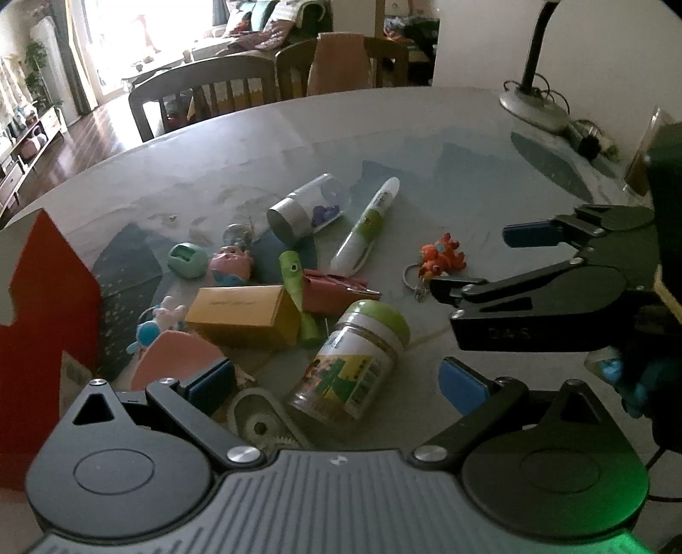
In the real scene, pixel 153,203 and pixel 252,64 are separated by 0.634 m, point to point.
Measured from the camera, the farther of pixel 252,64 and pixel 153,203 is pixel 252,64.
Looking through the camera, pixel 327,181 is about 0.281 m away.
Pixel 566,285 is at a depth of 0.114 m.
Of the two, pixel 172,336 and pixel 347,11, the one nearest the camera is pixel 172,336.
The distance from pixel 172,336 to pixel 512,154 is 0.480 m.
